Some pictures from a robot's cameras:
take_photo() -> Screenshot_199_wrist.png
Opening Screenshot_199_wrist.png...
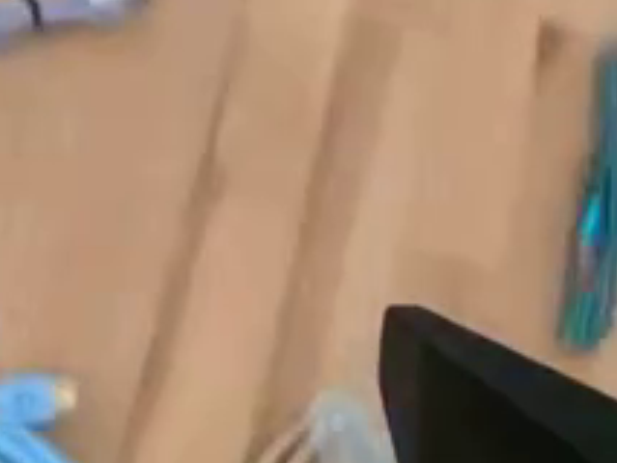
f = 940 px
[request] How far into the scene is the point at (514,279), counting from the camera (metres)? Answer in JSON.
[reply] {"result_m": 0.441}
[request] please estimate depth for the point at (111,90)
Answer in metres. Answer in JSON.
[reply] {"result_m": 0.391}
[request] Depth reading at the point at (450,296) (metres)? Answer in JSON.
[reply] {"result_m": 0.427}
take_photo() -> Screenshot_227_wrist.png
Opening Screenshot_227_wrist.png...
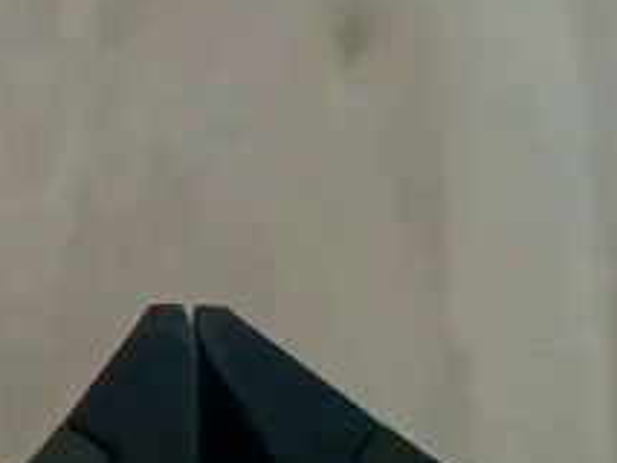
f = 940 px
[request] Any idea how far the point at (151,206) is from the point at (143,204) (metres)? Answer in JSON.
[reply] {"result_m": 0.002}
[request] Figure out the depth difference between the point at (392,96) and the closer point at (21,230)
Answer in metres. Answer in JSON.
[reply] {"result_m": 0.053}
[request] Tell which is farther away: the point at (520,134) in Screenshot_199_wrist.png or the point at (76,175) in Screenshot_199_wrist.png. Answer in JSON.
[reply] {"result": "point at (520,134) in Screenshot_199_wrist.png"}
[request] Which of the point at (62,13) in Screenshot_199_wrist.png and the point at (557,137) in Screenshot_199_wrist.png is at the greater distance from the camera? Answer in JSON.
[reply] {"result": "point at (557,137) in Screenshot_199_wrist.png"}
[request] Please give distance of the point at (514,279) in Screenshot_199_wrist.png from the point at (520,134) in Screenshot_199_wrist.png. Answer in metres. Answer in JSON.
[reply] {"result_m": 0.069}
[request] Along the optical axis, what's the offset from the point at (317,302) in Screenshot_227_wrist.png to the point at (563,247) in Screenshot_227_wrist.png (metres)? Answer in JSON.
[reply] {"result_m": 0.036}
